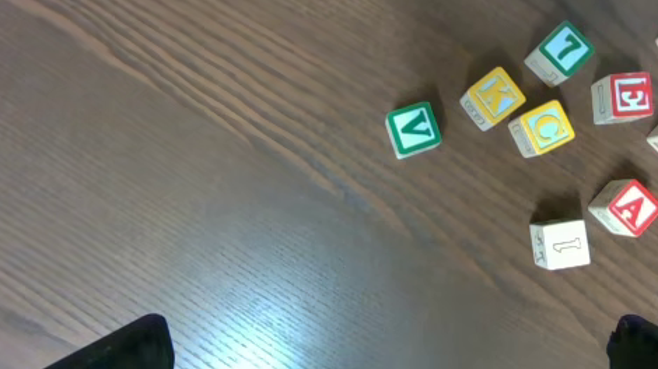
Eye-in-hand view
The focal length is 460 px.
### How far in the gripper's pointing direction does the pale block seen at (559, 238) lie beyond the fingertips, in cm?
~19 cm

### Must the end effector translate rightward to align with the pale block seen at (559, 238)? (yes/no)
yes

### Is the green-marked cube seen at (413, 130) right of the gripper or left of it?
right

### Question for the scene: gripper goes 47 cm ahead in its facing direction — is the green-marked cube seen at (413, 130) still beyond it? (yes/no)
no

